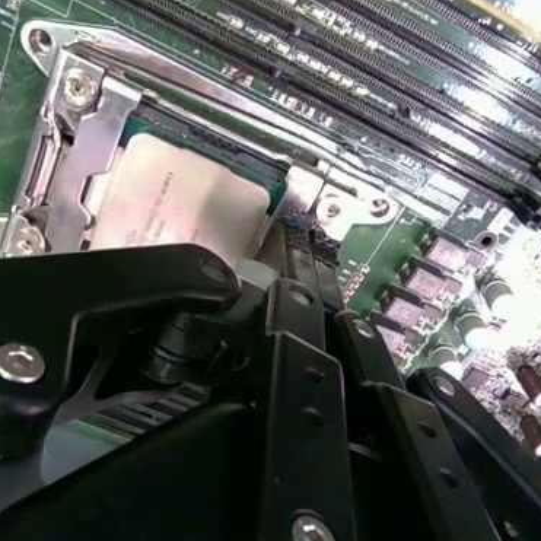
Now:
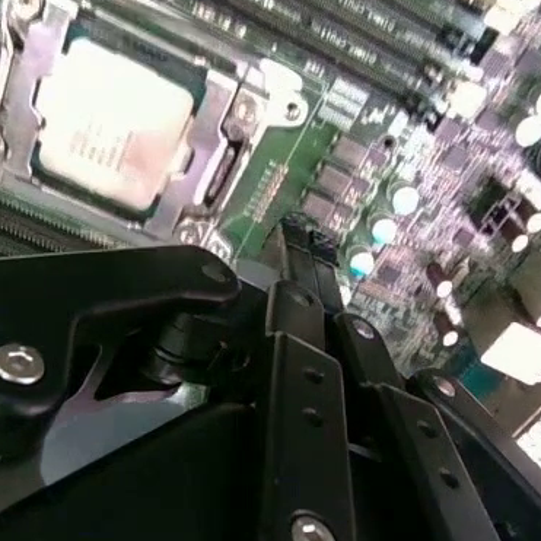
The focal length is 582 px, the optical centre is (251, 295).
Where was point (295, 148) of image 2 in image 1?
[380, 245]
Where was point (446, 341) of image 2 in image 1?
[539, 451]
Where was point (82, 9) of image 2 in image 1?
[144, 98]
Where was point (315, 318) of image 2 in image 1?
on the gripper
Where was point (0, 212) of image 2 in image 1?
hidden
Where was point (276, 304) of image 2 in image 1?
on the gripper
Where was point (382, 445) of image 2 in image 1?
on the gripper
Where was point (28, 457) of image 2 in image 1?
on the gripper
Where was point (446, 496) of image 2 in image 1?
on the gripper
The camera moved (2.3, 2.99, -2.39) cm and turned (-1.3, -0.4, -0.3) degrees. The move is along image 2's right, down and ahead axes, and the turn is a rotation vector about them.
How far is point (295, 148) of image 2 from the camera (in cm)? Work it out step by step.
Same point in image 1: (380, 245)
Lens distortion: small
With the camera's turn undone = (380, 245) rotated by (1.3, 0.4, 0.3) degrees = (385, 232)
Parallax in x = 385 - 295 = 90 px
Pixels from centre = 385 - 251 = 134 px
Depth = (focal length * move right - pixels from centre * move ahead) / parallax = (582 * 2.3 - 134 * (-2.39)) / 90 = (1338.6 - (-320.26)) / 90 = 1658.86 / 90 = 18.4 cm
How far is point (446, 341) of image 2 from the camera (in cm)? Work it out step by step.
Same point in image 1: (539, 451)
Lens distortion: small
With the camera's turn undone = (539, 451) rotated by (1.3, 0.4, 0.3) degrees = (542, 439)
Parallax in y = 439 - 341 = 98 px
Pixels from centre = 439 - 295 = 144 px
Depth = (focal length * move down - pixels from centre * move ahead) / parallax = (582 * 2.99 - 144 * (-2.39)) / 98 = (1740.18 - (-344.16)) / 98 = 2084.34 / 98 = 21.3 cm
